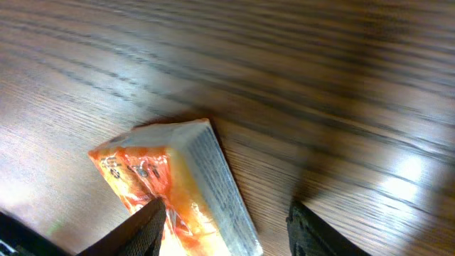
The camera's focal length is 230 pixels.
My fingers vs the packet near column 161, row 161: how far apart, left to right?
22mm to the left.
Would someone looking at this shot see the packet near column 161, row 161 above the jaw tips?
Yes.
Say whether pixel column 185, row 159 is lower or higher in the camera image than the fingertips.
Higher.
